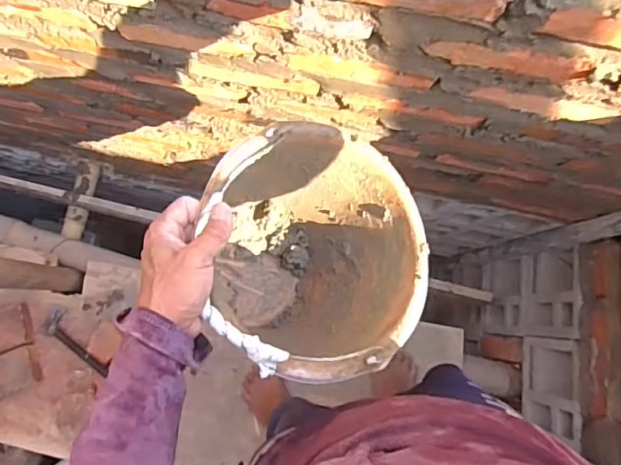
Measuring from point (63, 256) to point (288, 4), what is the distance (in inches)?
41.01

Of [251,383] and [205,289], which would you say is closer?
[205,289]

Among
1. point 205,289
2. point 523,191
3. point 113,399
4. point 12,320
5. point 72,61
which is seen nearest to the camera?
point 113,399

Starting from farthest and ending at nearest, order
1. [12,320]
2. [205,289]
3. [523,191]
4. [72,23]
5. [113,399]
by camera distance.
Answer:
[12,320], [523,191], [72,23], [205,289], [113,399]

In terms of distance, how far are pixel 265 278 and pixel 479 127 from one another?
366mm

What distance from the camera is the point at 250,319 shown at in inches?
24.56

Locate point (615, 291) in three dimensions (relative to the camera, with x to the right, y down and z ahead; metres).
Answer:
(0.515, 0.091, 1.017)

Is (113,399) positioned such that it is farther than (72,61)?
No

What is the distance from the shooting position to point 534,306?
1256mm

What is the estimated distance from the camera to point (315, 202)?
63.6cm

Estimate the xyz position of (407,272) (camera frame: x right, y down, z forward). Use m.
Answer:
(0.095, 0.038, 0.572)

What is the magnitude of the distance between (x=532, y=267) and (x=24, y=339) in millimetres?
1214

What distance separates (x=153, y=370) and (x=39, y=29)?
1.796ft

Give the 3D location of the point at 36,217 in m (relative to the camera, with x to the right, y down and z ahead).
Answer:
(-1.061, -0.055, 1.819)

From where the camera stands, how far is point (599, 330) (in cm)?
105.1

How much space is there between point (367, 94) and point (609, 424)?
0.712 m

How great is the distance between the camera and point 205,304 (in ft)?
1.356

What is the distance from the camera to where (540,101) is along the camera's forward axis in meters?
0.652

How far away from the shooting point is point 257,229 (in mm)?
650

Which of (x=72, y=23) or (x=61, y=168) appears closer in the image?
(x=72, y=23)

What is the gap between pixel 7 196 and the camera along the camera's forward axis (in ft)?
5.624

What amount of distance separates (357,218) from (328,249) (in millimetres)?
57

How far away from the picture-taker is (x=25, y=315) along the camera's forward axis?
48.20 inches
